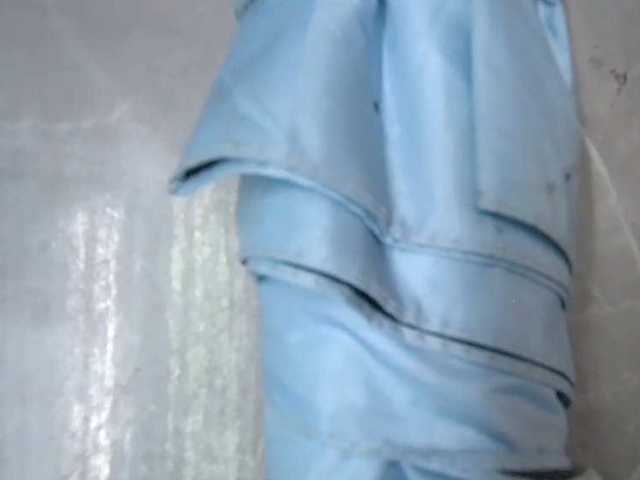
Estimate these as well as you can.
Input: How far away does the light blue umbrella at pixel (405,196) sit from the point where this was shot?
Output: 3 inches
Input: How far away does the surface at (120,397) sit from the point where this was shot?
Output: 4 inches
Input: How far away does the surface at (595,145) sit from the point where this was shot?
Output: 5 inches
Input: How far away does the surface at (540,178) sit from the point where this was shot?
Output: 3 inches
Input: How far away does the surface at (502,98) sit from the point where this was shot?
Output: 3 inches
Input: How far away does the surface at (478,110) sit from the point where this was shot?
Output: 3 inches
